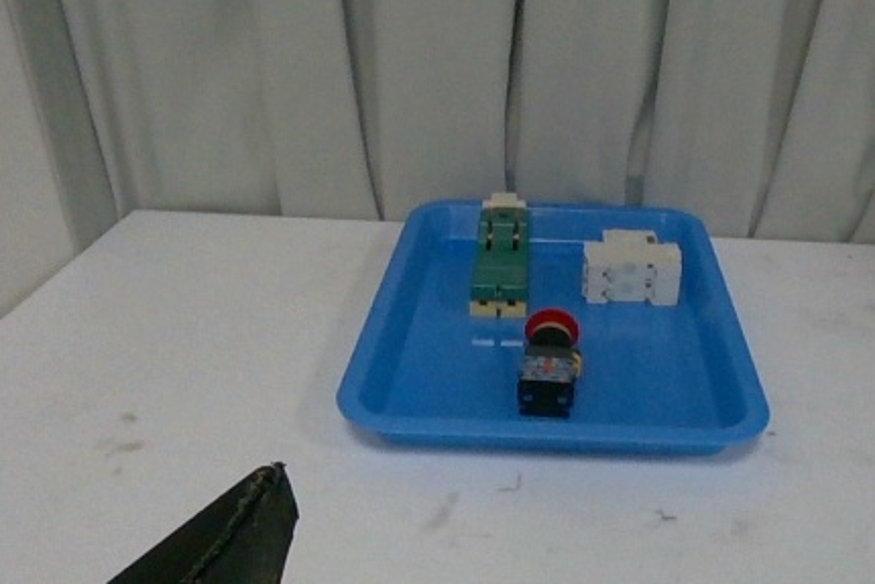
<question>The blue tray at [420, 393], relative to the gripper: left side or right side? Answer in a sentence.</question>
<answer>Relative to the end effector, the blue tray at [420, 393] falls on the left.</answer>
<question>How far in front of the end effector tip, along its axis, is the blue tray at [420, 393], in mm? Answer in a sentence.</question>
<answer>To be level with the blue tray at [420, 393], the gripper must still advance 357mm.</answer>
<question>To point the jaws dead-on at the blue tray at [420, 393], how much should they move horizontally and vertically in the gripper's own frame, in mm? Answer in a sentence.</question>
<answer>It's 85mm to the left and 250mm down in the gripper's frame.</answer>
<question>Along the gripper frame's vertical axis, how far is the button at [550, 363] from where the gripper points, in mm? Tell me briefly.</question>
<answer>The gripper should go 219mm down.</answer>
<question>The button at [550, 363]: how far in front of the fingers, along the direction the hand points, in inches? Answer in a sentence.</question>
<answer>Along where the gripper points, the separation between its tips and the button at [550, 363] is 13.7in.</answer>
